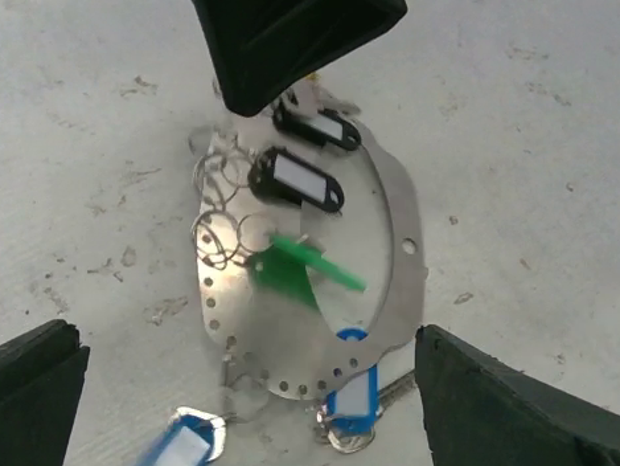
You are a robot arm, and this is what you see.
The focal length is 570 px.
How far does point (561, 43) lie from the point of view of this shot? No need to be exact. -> 40 cm
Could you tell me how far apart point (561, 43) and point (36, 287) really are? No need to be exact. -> 36 cm
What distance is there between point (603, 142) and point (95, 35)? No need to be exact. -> 31 cm
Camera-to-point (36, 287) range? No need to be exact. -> 25 cm
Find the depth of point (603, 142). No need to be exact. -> 36 cm
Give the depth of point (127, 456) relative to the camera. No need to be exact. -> 23 cm
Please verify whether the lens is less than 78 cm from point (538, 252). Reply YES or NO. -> YES
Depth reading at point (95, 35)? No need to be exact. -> 33 cm
